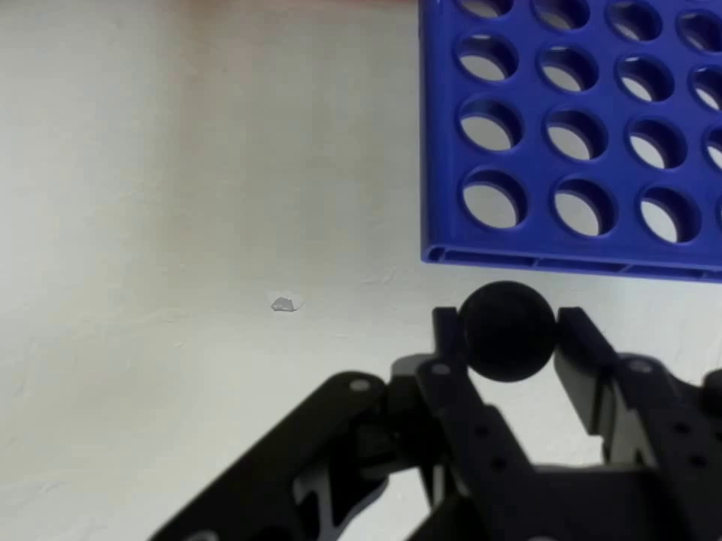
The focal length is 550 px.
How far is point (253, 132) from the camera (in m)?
0.349
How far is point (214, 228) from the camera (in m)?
0.329
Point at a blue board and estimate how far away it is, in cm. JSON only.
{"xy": [702, 182], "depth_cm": 19.7}
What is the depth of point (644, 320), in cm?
35.3
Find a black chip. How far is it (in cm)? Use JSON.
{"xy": [507, 332], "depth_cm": 16.5}
